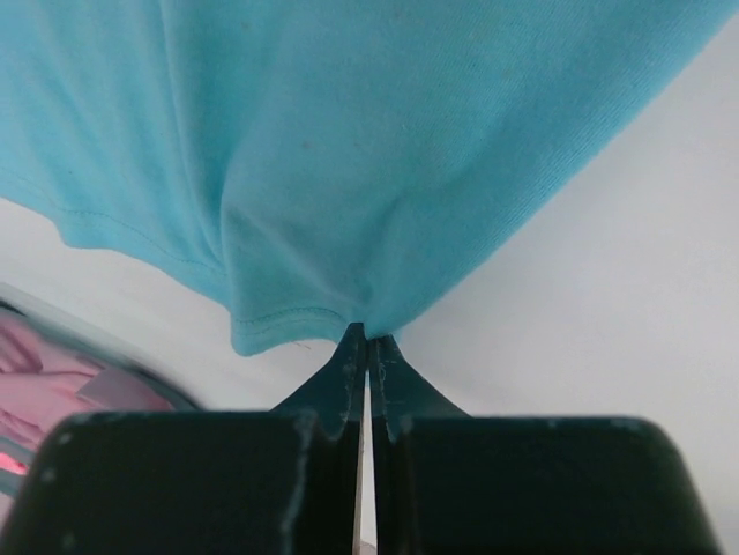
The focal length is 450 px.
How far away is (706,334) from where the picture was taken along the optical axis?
0.13 metres

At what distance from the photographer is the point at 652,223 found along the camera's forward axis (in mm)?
114

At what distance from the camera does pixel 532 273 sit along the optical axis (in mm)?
138

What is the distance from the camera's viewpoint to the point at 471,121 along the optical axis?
11.0 centimetres

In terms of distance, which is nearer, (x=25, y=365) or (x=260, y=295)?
(x=260, y=295)

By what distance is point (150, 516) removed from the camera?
0.03 metres

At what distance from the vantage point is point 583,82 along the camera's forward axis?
0.315 feet

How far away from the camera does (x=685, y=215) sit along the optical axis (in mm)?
110

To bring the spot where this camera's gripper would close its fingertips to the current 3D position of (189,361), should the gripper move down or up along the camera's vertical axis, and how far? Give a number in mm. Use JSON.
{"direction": "down", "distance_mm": 36}

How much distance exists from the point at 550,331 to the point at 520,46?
90 mm

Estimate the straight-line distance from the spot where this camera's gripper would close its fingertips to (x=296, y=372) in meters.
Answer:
0.10

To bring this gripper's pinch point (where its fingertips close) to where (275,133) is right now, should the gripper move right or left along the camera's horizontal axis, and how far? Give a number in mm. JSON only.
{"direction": "left", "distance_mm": 26}

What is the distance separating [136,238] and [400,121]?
0.429 ft

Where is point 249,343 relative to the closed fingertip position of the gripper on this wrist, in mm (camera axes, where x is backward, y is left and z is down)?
(-42, 50, 13)

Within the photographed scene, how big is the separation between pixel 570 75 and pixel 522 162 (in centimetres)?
2.1

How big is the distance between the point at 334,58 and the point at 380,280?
0.211 ft

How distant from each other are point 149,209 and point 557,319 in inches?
5.97

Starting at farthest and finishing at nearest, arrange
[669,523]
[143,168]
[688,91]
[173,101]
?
[143,168] > [173,101] > [688,91] > [669,523]

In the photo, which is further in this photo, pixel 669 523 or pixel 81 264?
pixel 81 264

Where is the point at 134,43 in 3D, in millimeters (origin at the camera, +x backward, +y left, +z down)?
(-133, 69, -65)

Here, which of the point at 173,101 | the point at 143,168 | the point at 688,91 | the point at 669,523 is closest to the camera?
the point at 669,523

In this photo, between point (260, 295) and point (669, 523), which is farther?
point (260, 295)

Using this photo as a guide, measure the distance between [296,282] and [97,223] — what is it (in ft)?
0.31

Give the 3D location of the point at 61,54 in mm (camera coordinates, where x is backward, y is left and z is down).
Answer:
(-145, 98, -67)

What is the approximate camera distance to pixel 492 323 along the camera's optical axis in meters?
0.16

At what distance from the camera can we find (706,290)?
12.1cm

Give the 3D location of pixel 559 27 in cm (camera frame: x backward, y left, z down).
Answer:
(-9.2, -3.8, -4.8)
